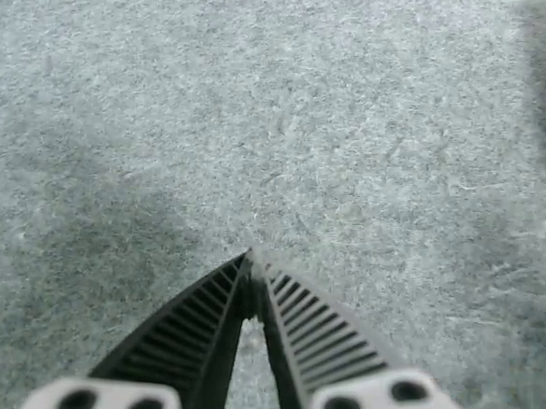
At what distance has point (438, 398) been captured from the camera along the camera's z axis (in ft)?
0.24

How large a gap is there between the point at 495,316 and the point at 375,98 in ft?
0.45

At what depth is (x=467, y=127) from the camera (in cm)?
24.5

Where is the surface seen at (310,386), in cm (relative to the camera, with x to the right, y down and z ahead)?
(0.7, 3.3, 7.8)

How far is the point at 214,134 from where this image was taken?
24.6 cm

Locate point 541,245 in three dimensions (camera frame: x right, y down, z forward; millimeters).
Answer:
(134, 20, 213)

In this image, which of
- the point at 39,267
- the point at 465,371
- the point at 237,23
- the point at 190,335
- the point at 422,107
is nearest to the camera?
the point at 190,335

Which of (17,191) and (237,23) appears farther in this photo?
(237,23)

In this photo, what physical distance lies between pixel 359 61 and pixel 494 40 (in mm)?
90

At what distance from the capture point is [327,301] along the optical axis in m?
0.10

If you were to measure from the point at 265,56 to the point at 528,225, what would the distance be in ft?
0.59

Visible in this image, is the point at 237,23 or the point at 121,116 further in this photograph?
the point at 237,23

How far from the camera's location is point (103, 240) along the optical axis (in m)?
0.22

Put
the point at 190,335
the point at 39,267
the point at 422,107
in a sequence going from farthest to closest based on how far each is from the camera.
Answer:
the point at 422,107 → the point at 39,267 → the point at 190,335

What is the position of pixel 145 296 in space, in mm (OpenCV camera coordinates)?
(-62, 45, 206)

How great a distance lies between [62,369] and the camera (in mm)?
193

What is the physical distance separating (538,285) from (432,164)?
0.08 m

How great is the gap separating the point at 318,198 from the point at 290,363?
5.80 inches

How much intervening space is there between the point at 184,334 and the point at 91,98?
21.2 centimetres

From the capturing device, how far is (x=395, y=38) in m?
0.28

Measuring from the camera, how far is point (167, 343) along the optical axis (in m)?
0.09

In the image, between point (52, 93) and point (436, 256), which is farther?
point (52, 93)

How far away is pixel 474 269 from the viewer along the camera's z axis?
8.20 inches
